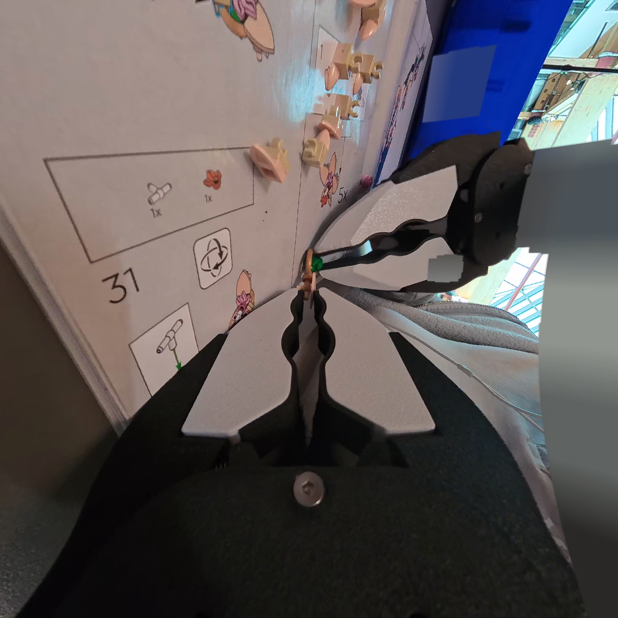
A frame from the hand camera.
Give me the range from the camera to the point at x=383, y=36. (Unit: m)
Close to 0.142 m.
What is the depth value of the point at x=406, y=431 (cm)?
It's roughly 6.3 cm from the lens.
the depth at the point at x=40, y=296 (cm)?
That's 4.5 cm.
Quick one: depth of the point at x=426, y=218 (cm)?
15.1 cm, roughly.
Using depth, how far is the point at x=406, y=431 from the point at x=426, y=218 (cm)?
Roughly 12.9 cm.
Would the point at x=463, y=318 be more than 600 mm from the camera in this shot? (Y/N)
N.
